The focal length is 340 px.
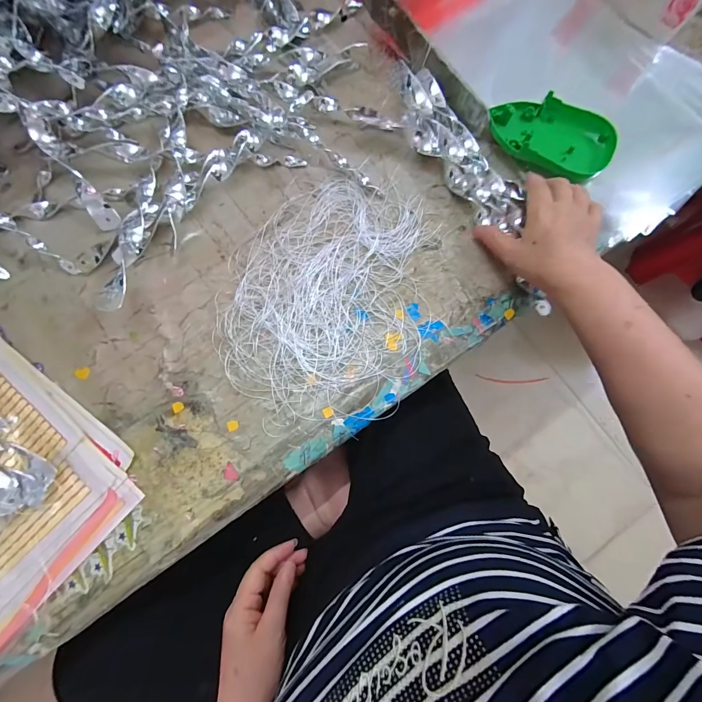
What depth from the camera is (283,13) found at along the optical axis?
1.543 feet

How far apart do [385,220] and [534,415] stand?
2.842ft

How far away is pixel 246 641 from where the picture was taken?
29.5cm

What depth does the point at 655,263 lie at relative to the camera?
3.292 ft

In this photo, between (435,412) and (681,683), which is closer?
(681,683)

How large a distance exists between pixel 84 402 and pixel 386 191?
0.407 metres

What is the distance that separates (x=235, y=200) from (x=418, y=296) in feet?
0.811

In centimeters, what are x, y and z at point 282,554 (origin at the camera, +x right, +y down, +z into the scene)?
(-7.1, 21.2, 35.7)

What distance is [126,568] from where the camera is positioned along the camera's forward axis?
33.4cm

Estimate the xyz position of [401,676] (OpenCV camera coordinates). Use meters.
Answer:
(0.027, 0.174, 0.183)

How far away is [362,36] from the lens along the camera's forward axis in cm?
46.3

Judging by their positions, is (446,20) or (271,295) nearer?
(271,295)

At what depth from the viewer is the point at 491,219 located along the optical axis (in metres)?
0.392

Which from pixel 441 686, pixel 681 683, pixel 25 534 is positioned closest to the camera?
pixel 681 683

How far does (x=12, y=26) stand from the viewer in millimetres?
363

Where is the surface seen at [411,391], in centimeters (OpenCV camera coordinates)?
(6.4, 4.3, 36.7)

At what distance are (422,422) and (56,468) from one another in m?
0.393

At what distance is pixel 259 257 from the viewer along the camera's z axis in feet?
1.295

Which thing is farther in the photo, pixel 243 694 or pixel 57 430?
pixel 57 430

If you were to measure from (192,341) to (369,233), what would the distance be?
233 millimetres

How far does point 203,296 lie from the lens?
0.390 m

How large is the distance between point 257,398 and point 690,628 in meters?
0.339

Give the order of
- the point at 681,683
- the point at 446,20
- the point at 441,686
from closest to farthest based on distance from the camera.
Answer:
the point at 681,683 < the point at 441,686 < the point at 446,20
